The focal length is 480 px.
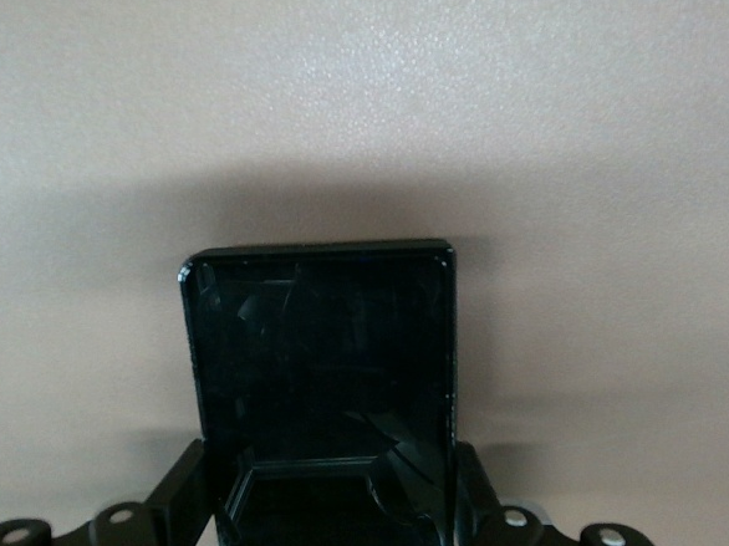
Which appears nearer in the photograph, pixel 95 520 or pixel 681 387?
pixel 95 520

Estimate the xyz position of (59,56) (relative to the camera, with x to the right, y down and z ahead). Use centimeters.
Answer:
(-7.6, -5.4, 11.9)

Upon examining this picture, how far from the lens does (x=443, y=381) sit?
0.415 ft

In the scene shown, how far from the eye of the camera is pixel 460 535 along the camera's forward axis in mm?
132

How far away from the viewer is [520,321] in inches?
5.21

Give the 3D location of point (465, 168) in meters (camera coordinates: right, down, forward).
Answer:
(0.026, -0.027, 0.123)

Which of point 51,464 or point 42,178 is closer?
point 42,178

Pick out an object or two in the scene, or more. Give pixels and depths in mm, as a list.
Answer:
- long black slab phone (321,358): 125 mm

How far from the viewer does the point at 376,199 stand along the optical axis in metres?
0.12

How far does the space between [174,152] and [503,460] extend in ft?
0.42

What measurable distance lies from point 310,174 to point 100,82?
0.187 feet

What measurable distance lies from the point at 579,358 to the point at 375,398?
5.8cm

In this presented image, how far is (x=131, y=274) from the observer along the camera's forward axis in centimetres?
13.2

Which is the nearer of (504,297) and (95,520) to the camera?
(95,520)

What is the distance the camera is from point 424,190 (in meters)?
0.12

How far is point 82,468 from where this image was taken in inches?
5.82

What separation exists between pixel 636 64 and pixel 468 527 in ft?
0.40

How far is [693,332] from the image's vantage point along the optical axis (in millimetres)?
132
